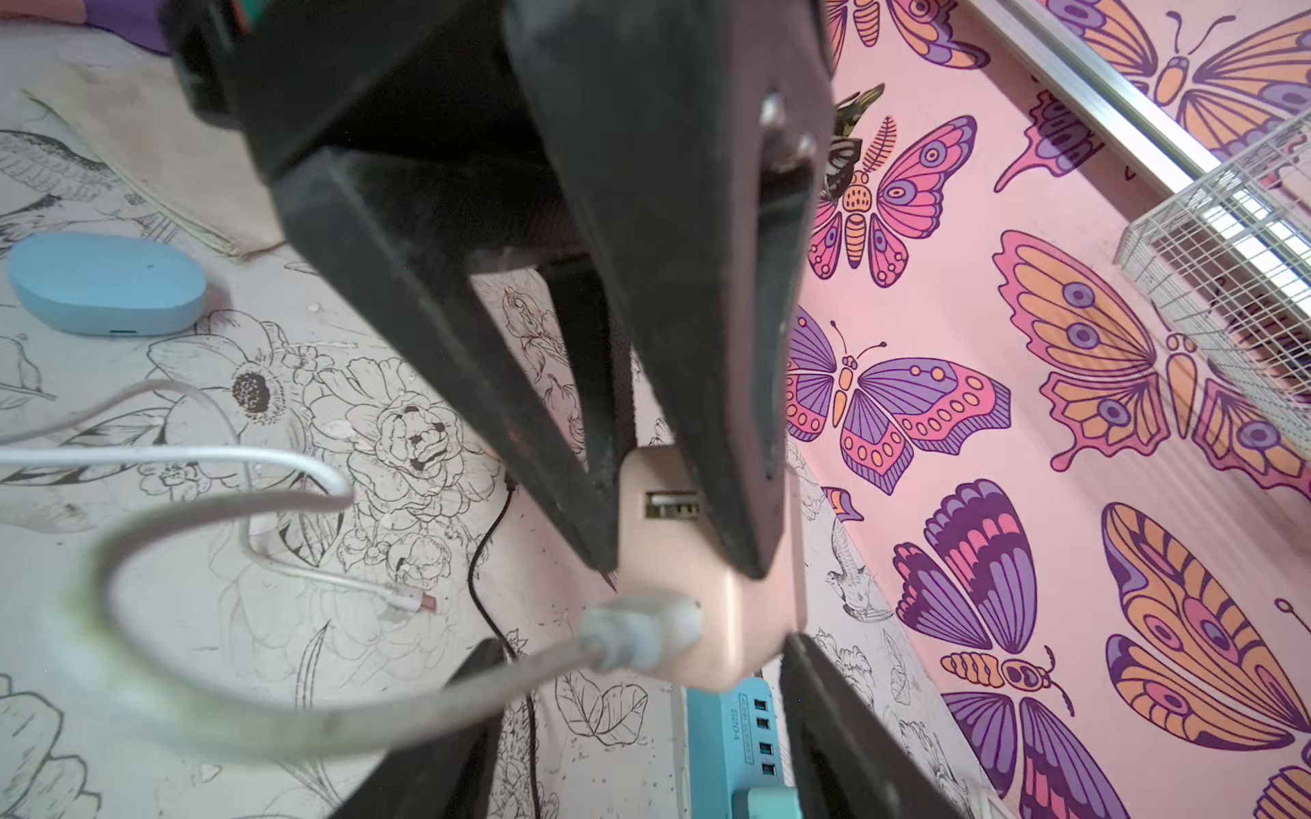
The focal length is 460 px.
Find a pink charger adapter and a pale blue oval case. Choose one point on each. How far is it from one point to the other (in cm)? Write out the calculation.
Pink charger adapter: at (709, 566), depth ≈ 8.1 cm
Pale blue oval case: at (105, 284), depth ≈ 20.1 cm
Difference across the image ≈ 25.8 cm
Depth difference = 20.1 - 8.1 = 12.0 cm
Distance = √(difference across the image² + depth difference²) = √(25.8² + 12.0²) = 28.5 cm
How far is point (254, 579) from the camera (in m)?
0.20
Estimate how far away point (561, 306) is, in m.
0.10
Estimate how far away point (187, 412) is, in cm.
21.6
